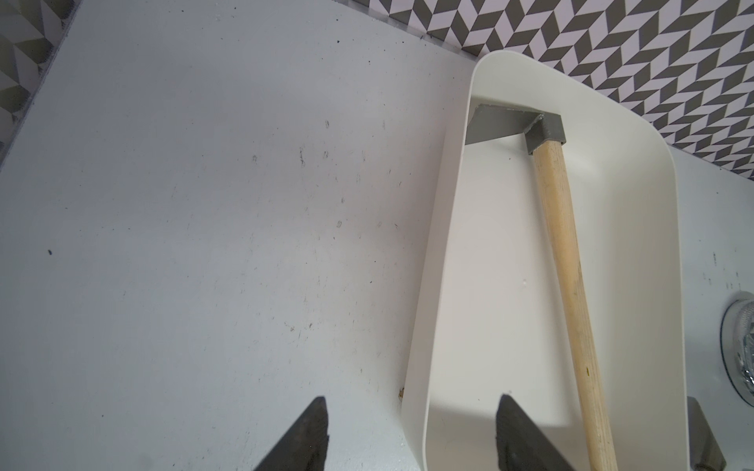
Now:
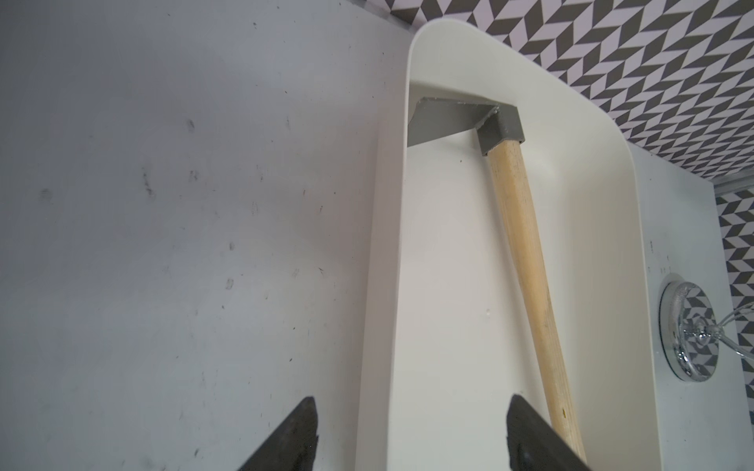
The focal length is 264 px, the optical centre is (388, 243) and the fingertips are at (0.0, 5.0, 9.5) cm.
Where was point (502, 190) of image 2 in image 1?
[543, 180]
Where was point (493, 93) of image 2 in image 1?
[540, 105]
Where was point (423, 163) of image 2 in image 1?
[477, 160]
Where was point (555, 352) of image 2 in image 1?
[581, 320]
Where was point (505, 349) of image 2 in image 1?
[536, 316]
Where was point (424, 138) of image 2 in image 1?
[479, 138]
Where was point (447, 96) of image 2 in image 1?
[500, 104]
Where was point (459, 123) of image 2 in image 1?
[509, 128]
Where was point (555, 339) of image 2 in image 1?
[583, 307]
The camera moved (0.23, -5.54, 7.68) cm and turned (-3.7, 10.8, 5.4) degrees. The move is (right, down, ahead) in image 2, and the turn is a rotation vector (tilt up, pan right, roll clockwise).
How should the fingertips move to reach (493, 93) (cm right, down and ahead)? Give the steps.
In image 1: (540, 105)
Lens distortion: small
Without the rotation = (540, 105) rotated by (3.7, -10.8, -5.4) degrees = (470, 84)
Shift in x = 470 − 493 = -23 px
Pixels from centre = 470 − 388 = 82 px
Depth = (focal length × move right − pixels from centre × move ahead) ÷ shift = (264 × 0.23 − 82 × 7.68) ÷ (-23) = (60.72 − 629.76) ÷ (-23) = -569.04 ÷ (-23) = 24.7 cm
Right of the camera ≈ 9.8 cm
Down from the camera ≈ -13.2 cm
Offset = (right, down, depth) − fingertips = (9.8, -13.2, 24.7) − (0.0, 5.0, 9.5) = (9.8, -18.2, 15.2) cm
Between the fingers? no
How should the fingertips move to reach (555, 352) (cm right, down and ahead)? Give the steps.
In image 1: (581, 320)
Lens distortion: small
Without the rotation = (581, 320) rotated by (3.7, -10.8, -5.4) degrees = (516, 281)
Shift in y = 281 − 352 = -71 px
Pixels from centre = 281 − 243 = 38 px
Depth = (focal length × move down − pixels from centre × move ahead) ÷ shift = (264 × (-5.54) − 38 × 7.68) ÷ (-71) = (-1462.56 − 291.84) ÷ (-71) = -1754.4 ÷ (-71) = 24.7 cm
Right of the camera ≈ 15.6 cm
Down from the camera ≈ 9.5 cm
Offset = (right, down, depth) − fingertips = (15.6, 9.5, 24.7) − (0.0, 5.0, 9.5) = (15.6, 4.5, 15.2) cm
Between the fingers? no
